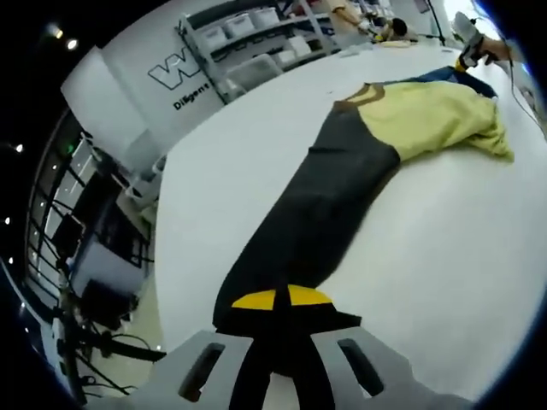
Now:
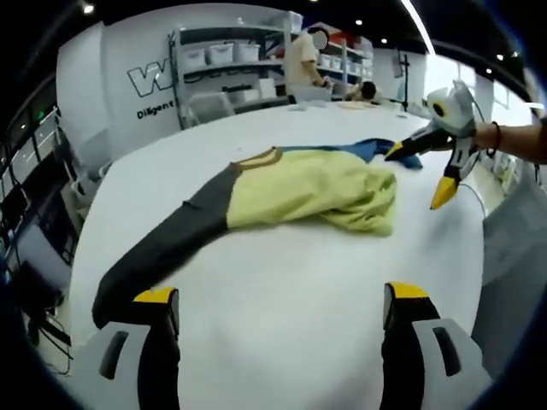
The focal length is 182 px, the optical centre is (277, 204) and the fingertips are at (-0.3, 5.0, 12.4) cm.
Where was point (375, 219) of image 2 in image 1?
[504, 143]
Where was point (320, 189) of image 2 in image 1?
[460, 113]
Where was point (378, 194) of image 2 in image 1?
[497, 118]
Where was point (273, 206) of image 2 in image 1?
[432, 132]
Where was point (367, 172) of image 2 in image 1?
[479, 96]
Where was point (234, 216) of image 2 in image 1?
[401, 146]
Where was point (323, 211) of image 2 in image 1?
[470, 135]
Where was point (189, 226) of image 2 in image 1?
[347, 171]
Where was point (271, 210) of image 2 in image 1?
[434, 136]
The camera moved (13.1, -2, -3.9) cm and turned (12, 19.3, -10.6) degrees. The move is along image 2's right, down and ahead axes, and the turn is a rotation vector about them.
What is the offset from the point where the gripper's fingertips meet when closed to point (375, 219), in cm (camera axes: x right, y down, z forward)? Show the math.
Same point in image 1: (504, 143)
Lens distortion: too large to triangulate
Depth ≈ 20.8 cm
Right of the camera ≈ 12.5 cm
Down from the camera ≈ 1.9 cm
From the fingertips = (right, down, depth) - fingertips = (12.5, 1.9, 20.8) - (-0.3, 5.0, 12.4) = (12.8, -3.1, 8.4) cm
Would closing now pinch that exact spot? no
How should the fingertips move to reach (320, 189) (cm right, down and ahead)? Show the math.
Same point in image 1: (460, 113)
Lens distortion: too large to triangulate
Depth ≈ 23.3 cm
Right of the camera = (x - centre x) × depth / focal length = (320 - 277) × 23.3 / 182 = 5.5 cm
Down from the camera = (y - centre y) × depth / focal length = (189 - 204) × 23.3 / 182 = -1.9 cm
From the fingertips = (right, down, depth) - fingertips = (5.5, -1.9, 23.3) - (-0.3, 5.0, 12.4) = (5.8, -6.9, 10.9) cm
Would closing now pinch that exact spot? no
